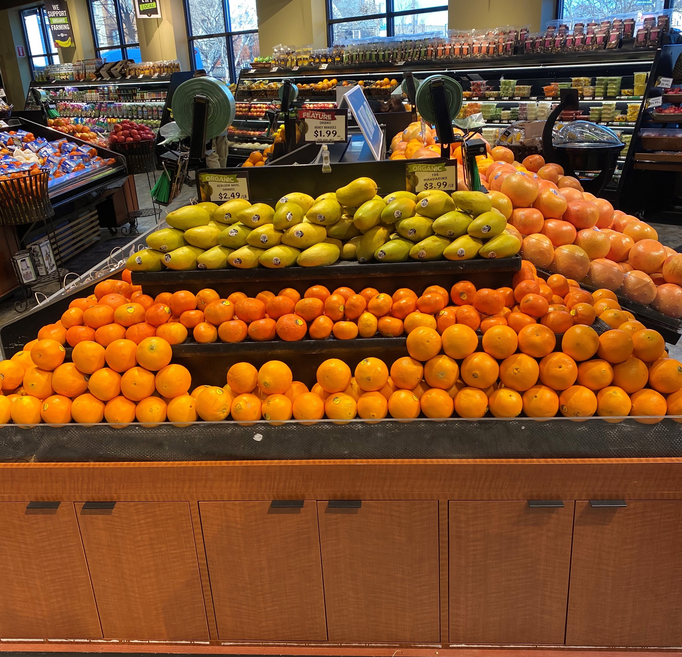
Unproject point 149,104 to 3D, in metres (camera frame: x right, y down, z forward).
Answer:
(-3.65, -4.26, 10.83)

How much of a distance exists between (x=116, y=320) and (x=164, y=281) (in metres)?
0.20

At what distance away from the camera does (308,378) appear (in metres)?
1.88

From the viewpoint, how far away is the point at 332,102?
7074 millimetres

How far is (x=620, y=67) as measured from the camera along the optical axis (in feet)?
21.2

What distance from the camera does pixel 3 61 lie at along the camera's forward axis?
1548cm

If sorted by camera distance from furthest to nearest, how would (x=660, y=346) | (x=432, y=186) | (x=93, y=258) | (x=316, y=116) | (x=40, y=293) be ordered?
(x=93, y=258) > (x=40, y=293) > (x=316, y=116) > (x=432, y=186) > (x=660, y=346)

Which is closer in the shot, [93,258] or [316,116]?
[316,116]

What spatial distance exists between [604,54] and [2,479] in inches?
273

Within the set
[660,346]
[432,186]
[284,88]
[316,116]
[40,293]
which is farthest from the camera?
[284,88]

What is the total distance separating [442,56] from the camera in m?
7.55

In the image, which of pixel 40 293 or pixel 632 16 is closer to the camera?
pixel 40 293

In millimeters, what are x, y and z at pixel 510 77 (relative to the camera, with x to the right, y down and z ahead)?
(2177, -3221, 7281)

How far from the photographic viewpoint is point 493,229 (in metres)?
1.76

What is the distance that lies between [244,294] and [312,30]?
997 centimetres

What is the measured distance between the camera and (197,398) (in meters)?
1.70

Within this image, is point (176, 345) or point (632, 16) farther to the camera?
point (632, 16)

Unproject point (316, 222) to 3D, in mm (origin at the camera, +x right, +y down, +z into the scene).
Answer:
(-81, -344, 1849)

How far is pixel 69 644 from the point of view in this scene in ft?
5.93

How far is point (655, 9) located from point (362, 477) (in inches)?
335

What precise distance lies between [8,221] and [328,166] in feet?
12.5

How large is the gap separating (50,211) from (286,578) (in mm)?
4354

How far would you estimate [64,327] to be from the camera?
1.89m
